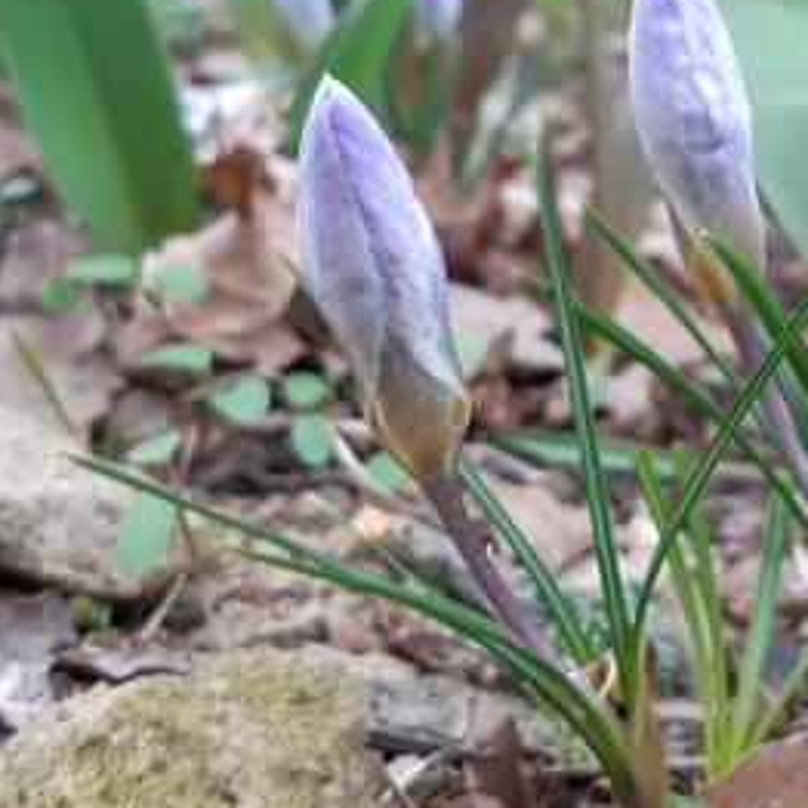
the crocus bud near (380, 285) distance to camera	19.6 centimetres
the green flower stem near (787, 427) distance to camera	23.5 centimetres
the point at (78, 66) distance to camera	30.2 centimetres
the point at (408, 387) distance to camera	20.1 centimetres
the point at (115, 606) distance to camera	26.0 centimetres
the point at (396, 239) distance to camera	19.5 centimetres
